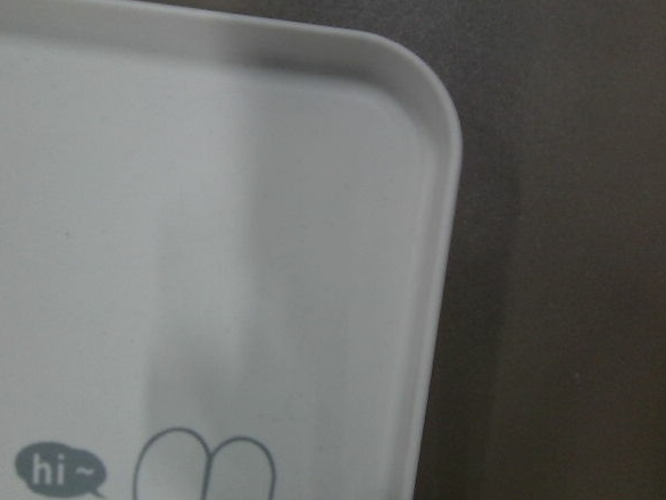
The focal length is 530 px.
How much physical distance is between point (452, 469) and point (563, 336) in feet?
0.166

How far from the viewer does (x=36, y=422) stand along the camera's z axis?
0.158 m

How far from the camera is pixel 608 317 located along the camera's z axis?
0.502 feet

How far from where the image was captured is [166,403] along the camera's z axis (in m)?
0.157

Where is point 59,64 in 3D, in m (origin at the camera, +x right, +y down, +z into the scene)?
(-0.085, -0.058, 0.166)

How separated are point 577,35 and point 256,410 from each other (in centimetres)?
14.9

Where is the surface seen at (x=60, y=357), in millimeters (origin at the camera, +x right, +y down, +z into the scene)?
(-82, 32, 159)

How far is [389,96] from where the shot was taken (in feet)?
0.526

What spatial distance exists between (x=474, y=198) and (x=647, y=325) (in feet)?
0.205

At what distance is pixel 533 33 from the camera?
16.0 cm

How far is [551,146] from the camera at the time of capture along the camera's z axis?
0.516 feet

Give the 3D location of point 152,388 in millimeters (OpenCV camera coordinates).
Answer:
(-54, 41, 157)

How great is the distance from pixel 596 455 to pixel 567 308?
0.043 metres

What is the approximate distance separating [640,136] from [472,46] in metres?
0.057

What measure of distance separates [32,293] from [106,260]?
25mm

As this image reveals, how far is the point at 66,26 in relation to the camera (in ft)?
0.540

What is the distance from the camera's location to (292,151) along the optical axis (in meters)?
0.160

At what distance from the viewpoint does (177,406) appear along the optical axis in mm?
157
